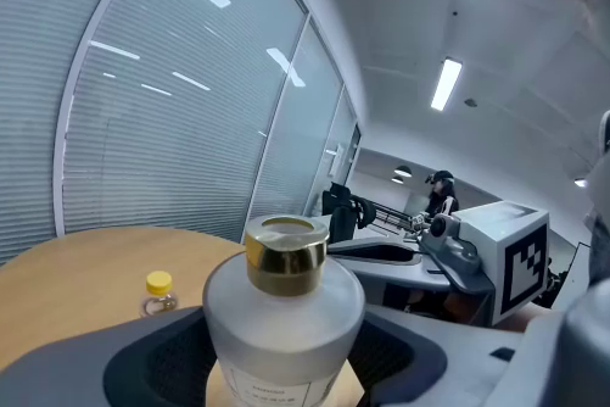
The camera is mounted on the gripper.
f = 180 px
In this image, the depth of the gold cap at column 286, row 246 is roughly 62 mm.
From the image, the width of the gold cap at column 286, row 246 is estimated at 29 mm.
